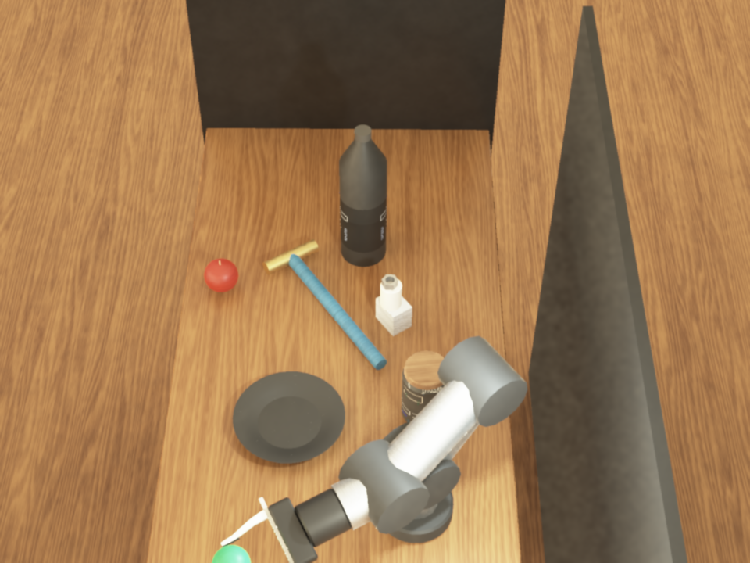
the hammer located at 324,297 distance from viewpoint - 243 cm
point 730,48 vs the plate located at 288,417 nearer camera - the plate located at 288,417
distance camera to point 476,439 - 225 cm
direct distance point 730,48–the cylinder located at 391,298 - 245 cm
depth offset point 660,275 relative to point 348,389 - 135 cm
